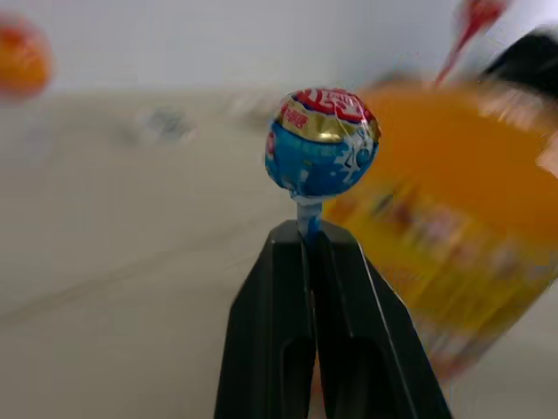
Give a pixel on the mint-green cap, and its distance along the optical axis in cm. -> not found
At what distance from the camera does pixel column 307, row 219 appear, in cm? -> 8.6cm
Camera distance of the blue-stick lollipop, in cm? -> 7.5cm
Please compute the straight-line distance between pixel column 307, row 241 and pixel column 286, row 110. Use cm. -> 3.1cm
